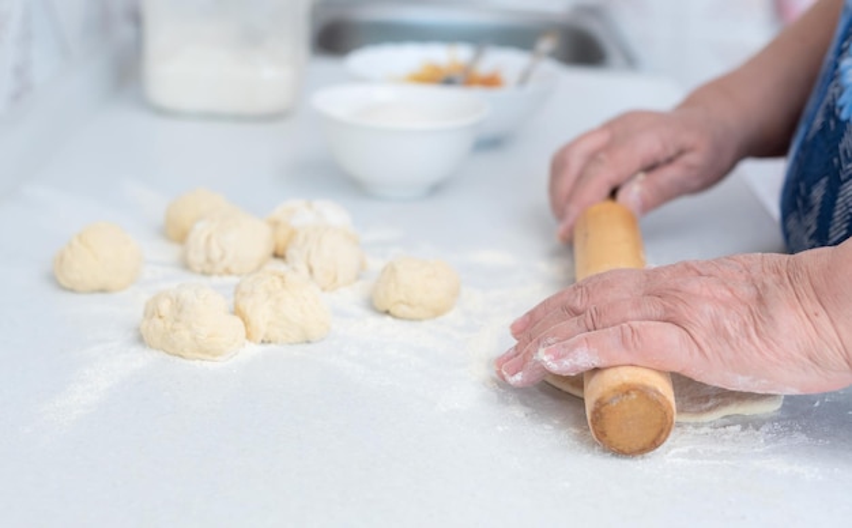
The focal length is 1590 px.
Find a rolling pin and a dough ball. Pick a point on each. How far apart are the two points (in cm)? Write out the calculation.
Rolling pin: at (621, 388), depth ≈ 92.2 cm
Dough ball: at (192, 324), depth ≈ 101.7 cm
Offset in the image plane ≈ 26.5 cm
Depth offset = 101.7 - 92.2 = 9.5 cm
Total distance = √(offset in the image plane² + depth offset²) = √(26.5² + 9.5²) = 28.2 cm
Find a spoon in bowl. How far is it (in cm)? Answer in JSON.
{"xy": [539, 53], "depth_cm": 154.9}
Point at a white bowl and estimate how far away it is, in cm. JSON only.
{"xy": [443, 53], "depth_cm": 163.9}
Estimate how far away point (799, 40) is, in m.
1.283
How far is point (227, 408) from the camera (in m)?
0.976
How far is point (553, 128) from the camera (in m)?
1.572
